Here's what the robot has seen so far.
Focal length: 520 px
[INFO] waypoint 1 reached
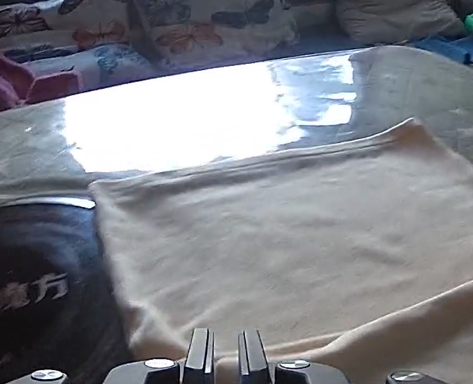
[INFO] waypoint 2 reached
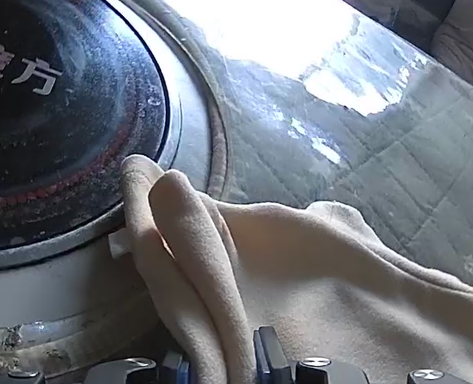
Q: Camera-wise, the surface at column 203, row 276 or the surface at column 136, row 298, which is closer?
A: the surface at column 203, row 276
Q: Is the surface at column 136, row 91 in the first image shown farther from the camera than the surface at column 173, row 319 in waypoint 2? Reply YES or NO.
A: YES
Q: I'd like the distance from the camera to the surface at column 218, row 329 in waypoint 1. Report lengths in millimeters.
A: 250 millimetres
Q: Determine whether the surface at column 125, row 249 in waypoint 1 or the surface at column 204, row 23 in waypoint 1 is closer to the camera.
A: the surface at column 125, row 249 in waypoint 1
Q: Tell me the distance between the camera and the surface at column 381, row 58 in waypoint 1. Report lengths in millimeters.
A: 682 millimetres
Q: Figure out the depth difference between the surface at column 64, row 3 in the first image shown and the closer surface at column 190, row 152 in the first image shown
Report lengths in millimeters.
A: 1211 millimetres
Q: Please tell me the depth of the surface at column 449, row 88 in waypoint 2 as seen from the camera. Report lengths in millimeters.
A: 570 millimetres
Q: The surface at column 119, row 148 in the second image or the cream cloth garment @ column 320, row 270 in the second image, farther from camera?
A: the surface at column 119, row 148 in the second image
